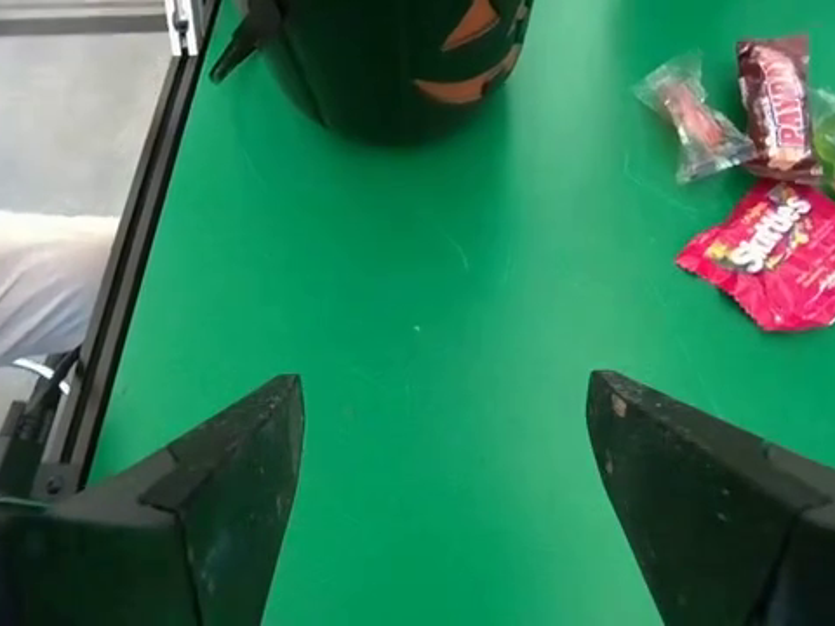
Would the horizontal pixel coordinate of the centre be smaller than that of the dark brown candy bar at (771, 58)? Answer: yes
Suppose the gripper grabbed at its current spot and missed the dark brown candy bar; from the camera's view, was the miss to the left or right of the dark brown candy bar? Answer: left
